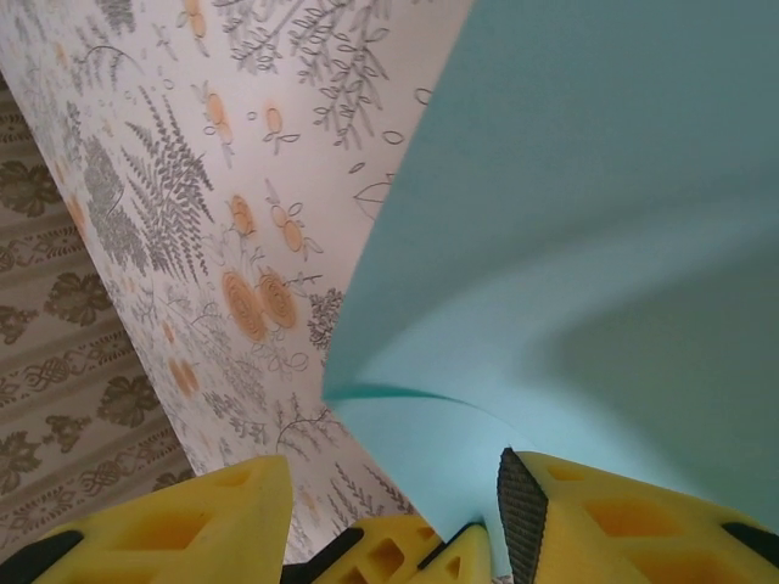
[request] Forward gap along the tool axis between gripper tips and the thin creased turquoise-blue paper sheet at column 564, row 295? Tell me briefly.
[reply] I'd say 25 millimetres.
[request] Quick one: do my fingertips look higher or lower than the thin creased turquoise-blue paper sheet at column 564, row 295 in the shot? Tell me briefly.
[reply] The fingertips are lower in the shot.
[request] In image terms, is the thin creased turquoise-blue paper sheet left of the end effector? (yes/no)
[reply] No.
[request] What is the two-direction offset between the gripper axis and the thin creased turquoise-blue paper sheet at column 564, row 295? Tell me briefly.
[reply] You'd move 37 millimetres right and 27 millimetres up.
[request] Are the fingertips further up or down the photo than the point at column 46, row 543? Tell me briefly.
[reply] In the photo, the fingertips appear further up.
